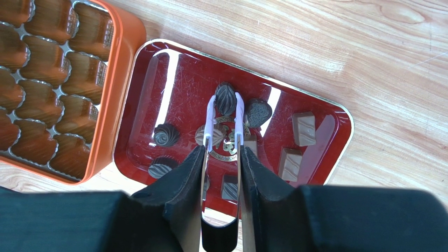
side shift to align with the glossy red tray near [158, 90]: Left by 7.1 cm
